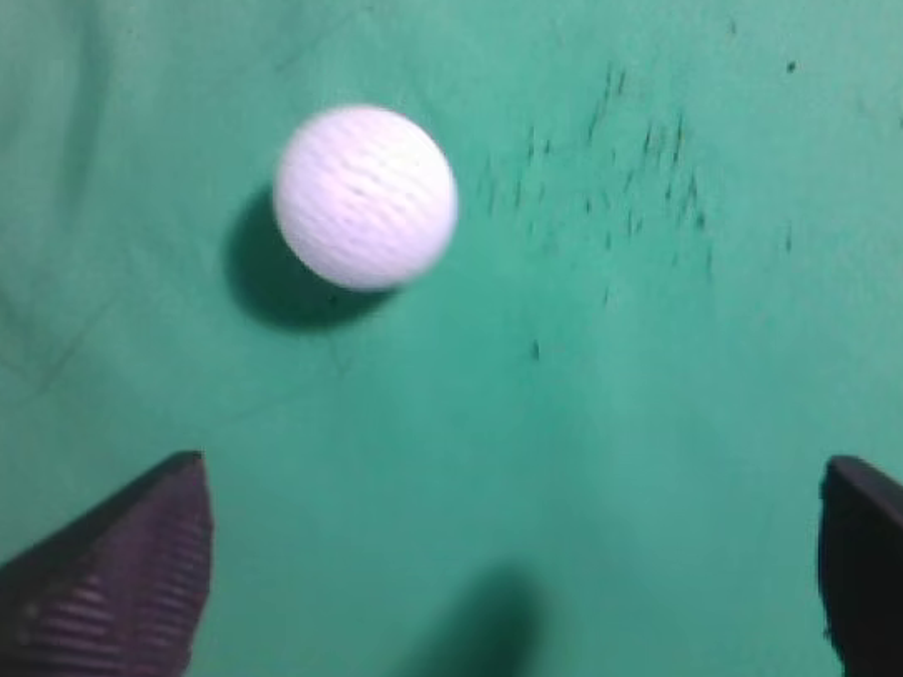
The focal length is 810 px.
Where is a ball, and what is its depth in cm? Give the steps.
Pixel: (366, 187)
Edge pixels: (283, 157), (450, 240)
Size in the image = sqrt((450 - 283)^2 + (240 - 157)^2) = 186 px
Actual size ≈ 4.0 cm
Distance = focal length * actual size / size in the image = 810 * 4.0 / 186 = 17.4 cm
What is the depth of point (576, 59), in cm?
21.5
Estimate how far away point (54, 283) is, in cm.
22.1
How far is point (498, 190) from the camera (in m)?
0.214
